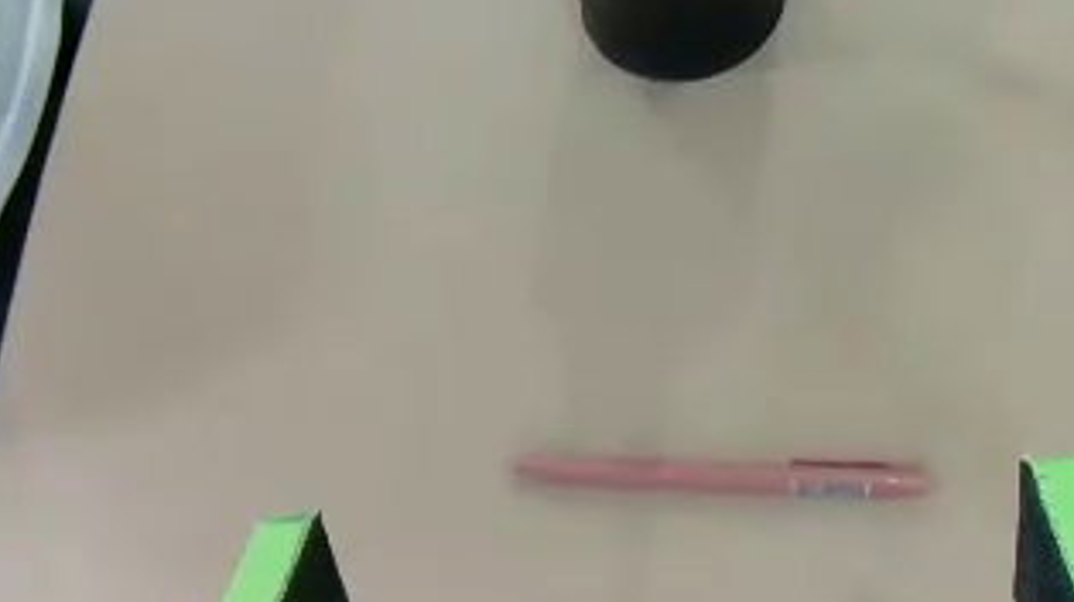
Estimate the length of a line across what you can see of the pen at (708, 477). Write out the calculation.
Physical size ≈ 14.1 cm
Opposite edges: (518, 475), (928, 481)
Apparent size = √((928 - 518)² + (481 - 475)²) = 410 px
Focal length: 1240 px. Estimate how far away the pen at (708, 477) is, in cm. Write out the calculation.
Distance = focal length · physical size / apparent size = 1240 · 14.1 / 410 = 42.6 cm
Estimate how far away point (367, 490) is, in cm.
43.0
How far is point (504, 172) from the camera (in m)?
0.473
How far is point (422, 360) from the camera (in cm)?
44.8
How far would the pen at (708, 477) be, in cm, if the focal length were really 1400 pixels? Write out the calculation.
Distance = focal length · physical size / apparent size = 1400 · 14.1 / 410 = 48.1 cm
